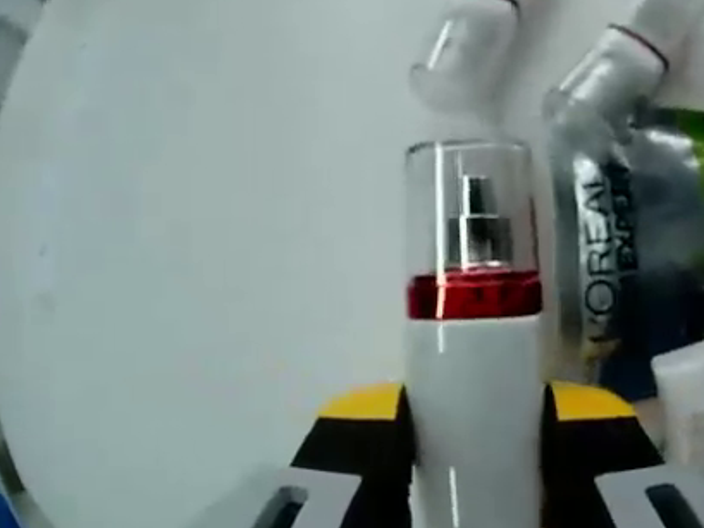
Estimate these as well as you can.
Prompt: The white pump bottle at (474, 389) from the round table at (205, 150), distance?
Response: ~15.8 centimeters

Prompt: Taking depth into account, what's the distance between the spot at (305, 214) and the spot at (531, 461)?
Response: ~11.7 centimeters

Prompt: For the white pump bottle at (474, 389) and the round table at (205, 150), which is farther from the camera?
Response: the round table

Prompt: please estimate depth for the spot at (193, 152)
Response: ~17.0 centimeters

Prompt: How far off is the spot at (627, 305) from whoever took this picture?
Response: ~10.0 centimeters

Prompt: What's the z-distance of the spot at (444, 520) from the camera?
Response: ~8.8 centimeters

